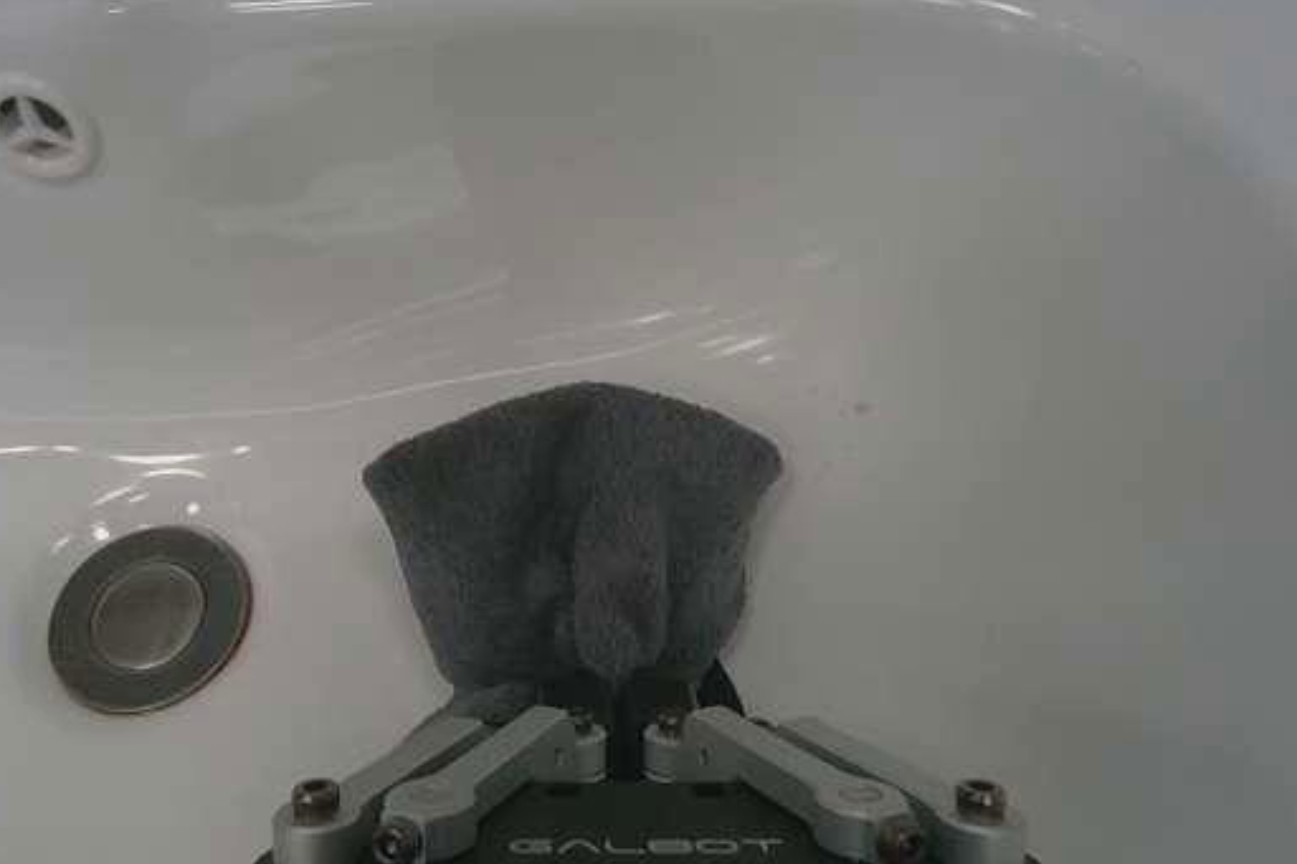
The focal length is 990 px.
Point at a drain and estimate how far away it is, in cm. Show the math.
Position in the image: (148, 616)
Endpoints: (72, 696), (225, 543)
Span in pixels = √((225 − 72)² + (696 − 543)²) = 216 px
Real span ≈ 5.9 cm
Depth = focal length × real span / span in pixels = 990 × 5.9 / 216 = 27.0 cm
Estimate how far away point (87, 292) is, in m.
0.282
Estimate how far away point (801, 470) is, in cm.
25.5
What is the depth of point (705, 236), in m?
0.252
